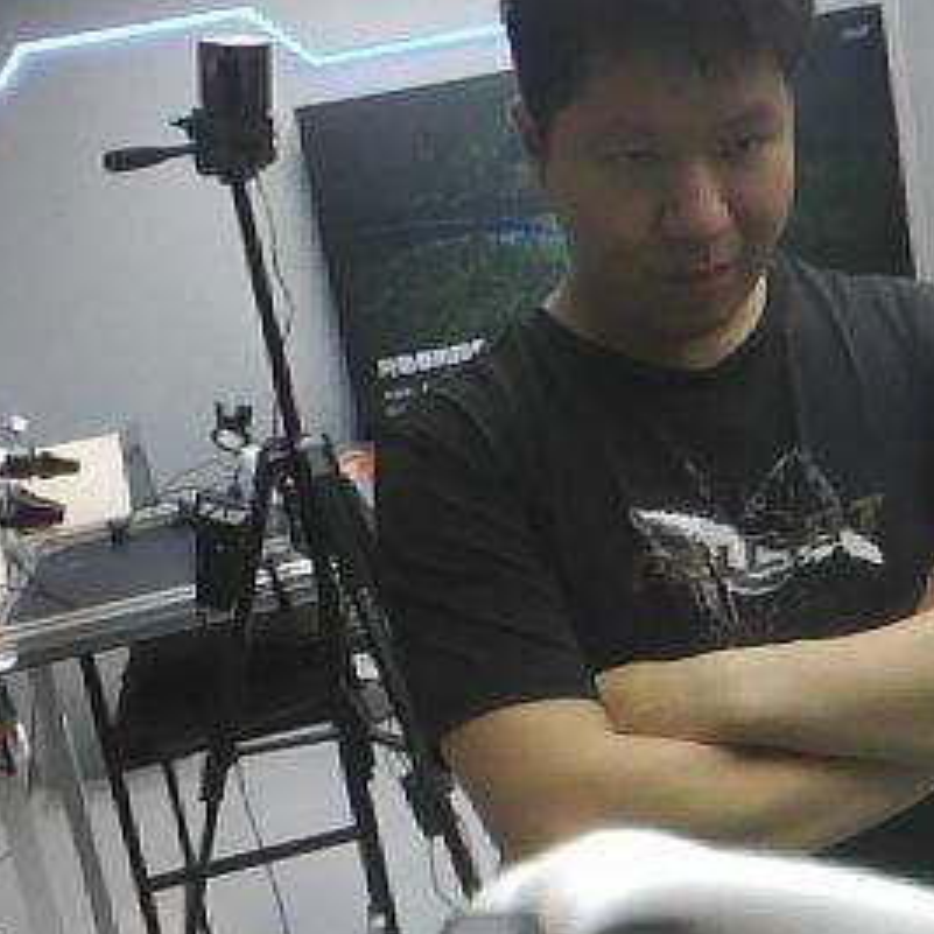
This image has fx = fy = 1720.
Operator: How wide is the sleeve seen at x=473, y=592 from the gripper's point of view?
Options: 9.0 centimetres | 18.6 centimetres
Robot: 9.0 centimetres
